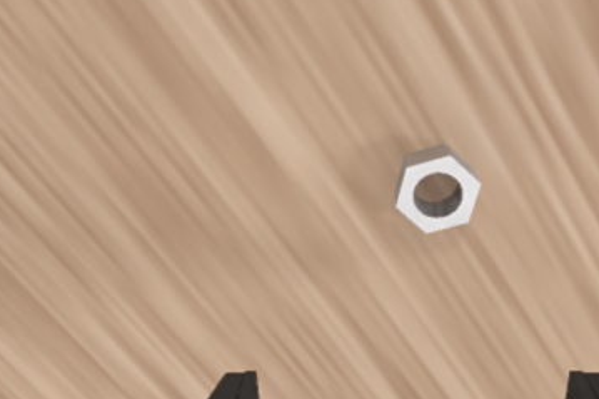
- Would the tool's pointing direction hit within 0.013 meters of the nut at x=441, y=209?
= No
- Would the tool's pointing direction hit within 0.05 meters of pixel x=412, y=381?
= Yes
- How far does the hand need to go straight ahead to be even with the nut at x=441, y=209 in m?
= 0.031
